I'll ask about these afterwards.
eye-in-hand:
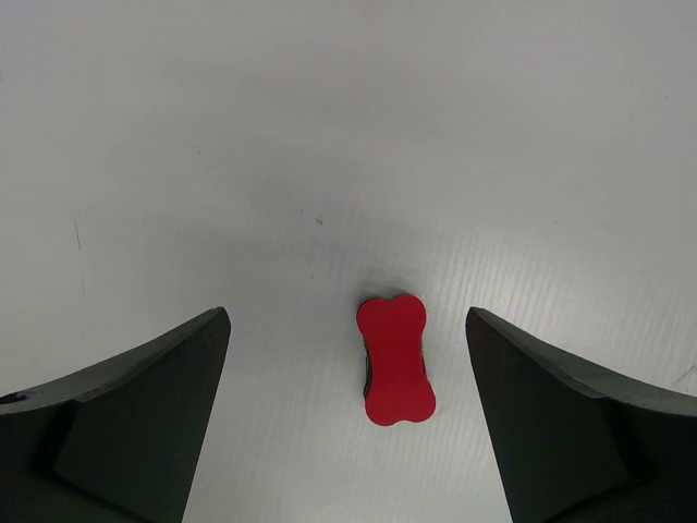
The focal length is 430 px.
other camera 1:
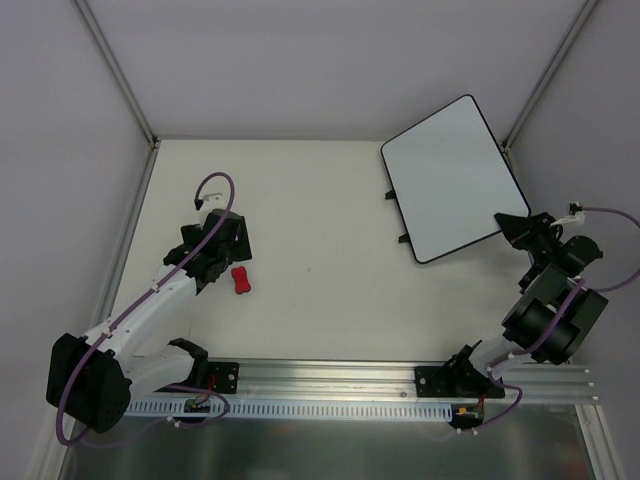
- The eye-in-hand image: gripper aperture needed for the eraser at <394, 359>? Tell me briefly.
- The eraser at <394, 359> measures 1.3in across.
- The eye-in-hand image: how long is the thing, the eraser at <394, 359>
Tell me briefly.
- Taking its longest dimension, the eraser at <394, 359> measures about 2.8in.
